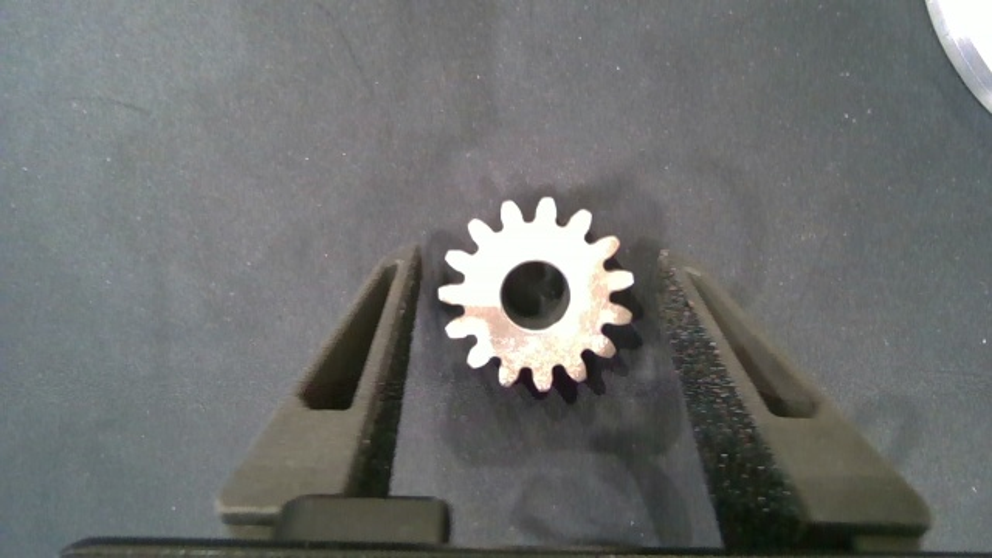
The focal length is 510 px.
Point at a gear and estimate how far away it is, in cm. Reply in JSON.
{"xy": [538, 285], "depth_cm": 13.3}
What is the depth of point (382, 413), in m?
0.080
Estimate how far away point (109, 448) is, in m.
0.144
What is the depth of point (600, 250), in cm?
11.3
